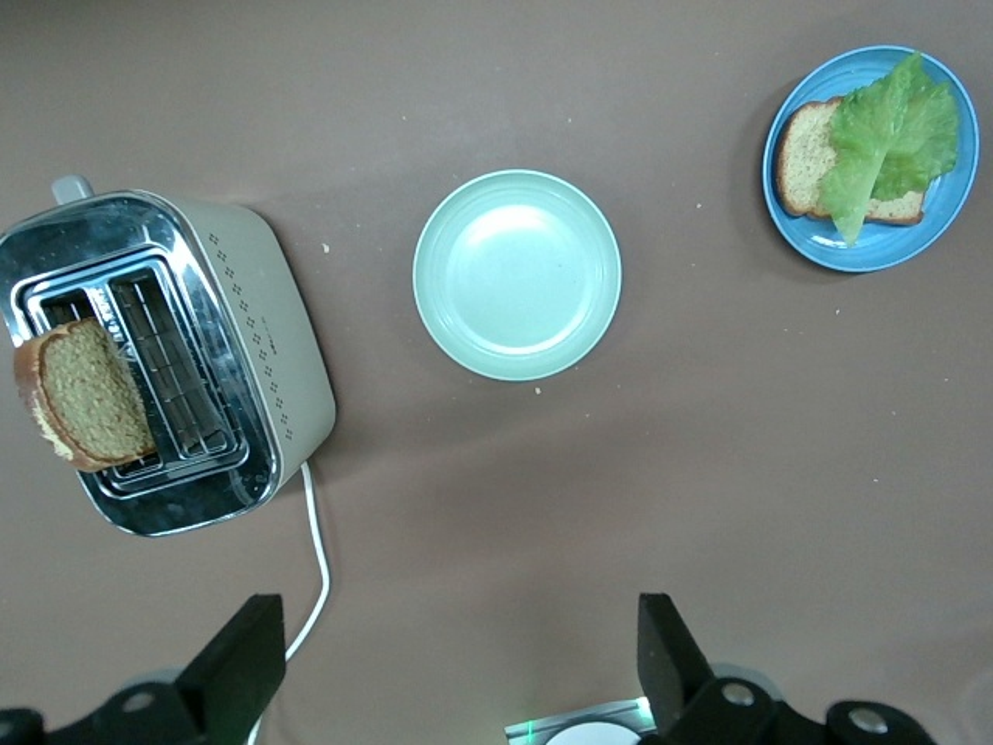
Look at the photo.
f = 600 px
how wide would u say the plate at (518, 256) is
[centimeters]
19.8 cm
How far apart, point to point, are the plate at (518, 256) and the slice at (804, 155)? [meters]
0.278 m
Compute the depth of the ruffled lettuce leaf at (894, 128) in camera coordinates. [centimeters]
52.0 cm
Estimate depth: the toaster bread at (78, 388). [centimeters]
41.0 cm
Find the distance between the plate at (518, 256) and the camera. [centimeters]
58.5 cm
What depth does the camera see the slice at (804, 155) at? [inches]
21.6 in
